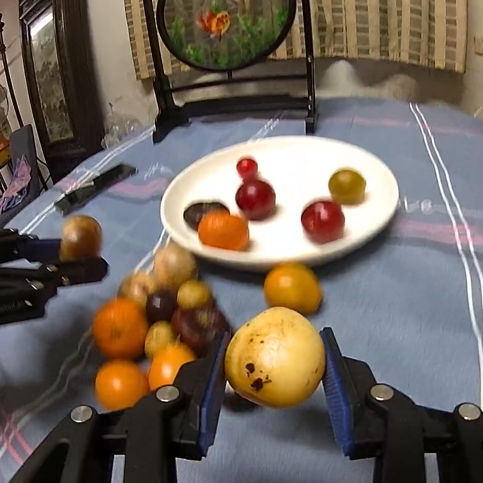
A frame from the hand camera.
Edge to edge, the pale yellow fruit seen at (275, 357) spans 33 millimeters.
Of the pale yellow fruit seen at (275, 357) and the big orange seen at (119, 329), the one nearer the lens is the pale yellow fruit.
